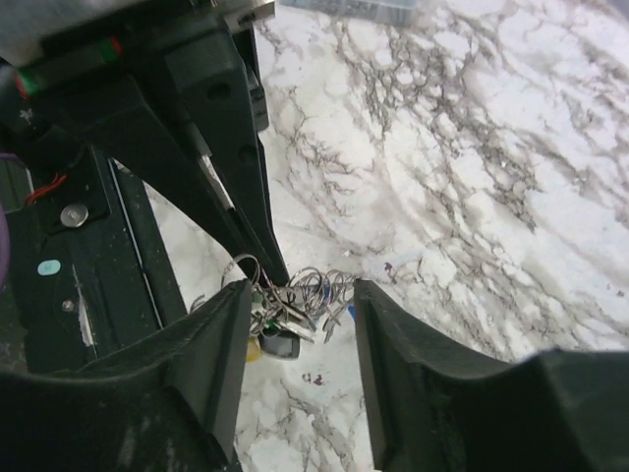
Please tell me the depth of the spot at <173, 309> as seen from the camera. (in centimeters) 39.5 cm
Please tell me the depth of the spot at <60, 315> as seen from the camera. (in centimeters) 38.6 cm
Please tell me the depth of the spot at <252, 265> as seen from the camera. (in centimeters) 18.3 cm
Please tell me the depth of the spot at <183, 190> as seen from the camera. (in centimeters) 14.6 cm
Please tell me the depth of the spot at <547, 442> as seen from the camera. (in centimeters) 3.0 cm
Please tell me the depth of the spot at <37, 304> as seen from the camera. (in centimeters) 39.0 cm
